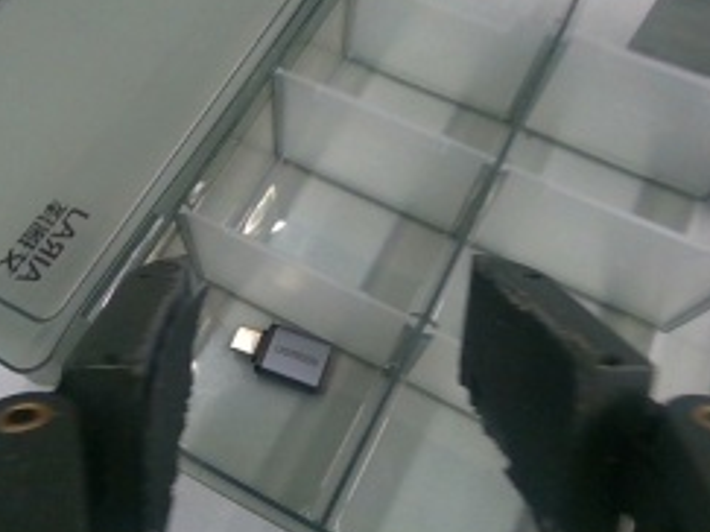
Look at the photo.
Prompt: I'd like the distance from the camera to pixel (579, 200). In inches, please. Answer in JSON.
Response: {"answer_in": 6.4}

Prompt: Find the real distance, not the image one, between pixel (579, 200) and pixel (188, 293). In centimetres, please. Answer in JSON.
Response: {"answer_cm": 10.6}

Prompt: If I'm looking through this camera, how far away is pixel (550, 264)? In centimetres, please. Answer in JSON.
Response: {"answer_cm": 19.0}

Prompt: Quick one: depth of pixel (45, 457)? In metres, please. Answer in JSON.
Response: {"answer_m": 0.058}

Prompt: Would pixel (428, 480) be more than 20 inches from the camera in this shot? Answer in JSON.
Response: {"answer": false}

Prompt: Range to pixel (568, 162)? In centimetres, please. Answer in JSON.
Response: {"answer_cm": 21.5}

